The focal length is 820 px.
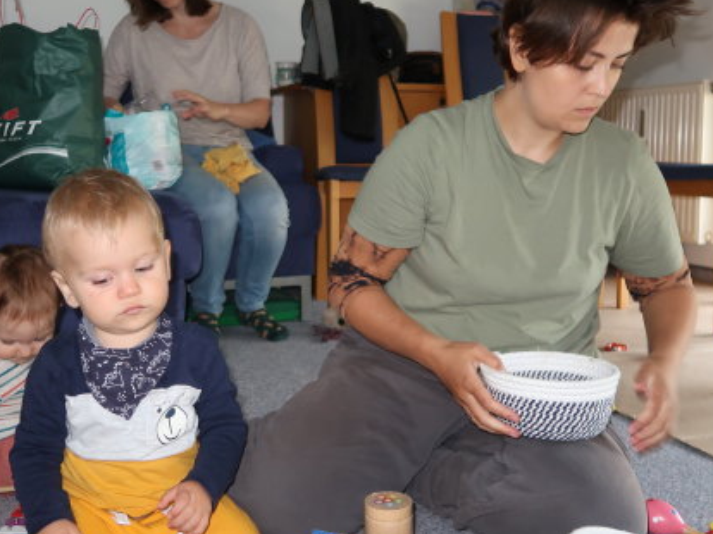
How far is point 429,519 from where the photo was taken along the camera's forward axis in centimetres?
129

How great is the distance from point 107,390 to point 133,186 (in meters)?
0.25

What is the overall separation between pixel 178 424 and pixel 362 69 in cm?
206

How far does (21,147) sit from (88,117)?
17 centimetres

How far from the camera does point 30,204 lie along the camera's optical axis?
69.8 inches

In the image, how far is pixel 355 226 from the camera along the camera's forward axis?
1166mm

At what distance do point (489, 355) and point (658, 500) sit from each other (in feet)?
1.60

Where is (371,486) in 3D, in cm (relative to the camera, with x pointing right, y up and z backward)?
(2, -30, -112)

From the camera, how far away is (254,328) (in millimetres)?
2483

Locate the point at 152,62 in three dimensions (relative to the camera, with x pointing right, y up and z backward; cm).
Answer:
(-62, 62, -244)

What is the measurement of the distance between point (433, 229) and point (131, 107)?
1.32 metres

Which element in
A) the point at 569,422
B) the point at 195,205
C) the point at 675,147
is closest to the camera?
the point at 569,422

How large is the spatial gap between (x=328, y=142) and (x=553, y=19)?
6.39 feet

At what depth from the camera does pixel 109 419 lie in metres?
0.99

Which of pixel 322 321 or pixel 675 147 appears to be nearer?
pixel 322 321

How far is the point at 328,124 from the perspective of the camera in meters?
2.92

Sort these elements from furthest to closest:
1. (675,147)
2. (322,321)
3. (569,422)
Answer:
(675,147), (322,321), (569,422)

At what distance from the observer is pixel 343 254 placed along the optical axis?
3.89 ft

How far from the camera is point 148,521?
3.30 feet

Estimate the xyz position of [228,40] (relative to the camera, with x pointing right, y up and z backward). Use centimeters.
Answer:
(-40, 70, -249)

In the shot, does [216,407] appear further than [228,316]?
No

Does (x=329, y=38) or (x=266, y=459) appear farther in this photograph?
(x=329, y=38)

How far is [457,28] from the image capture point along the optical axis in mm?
2838
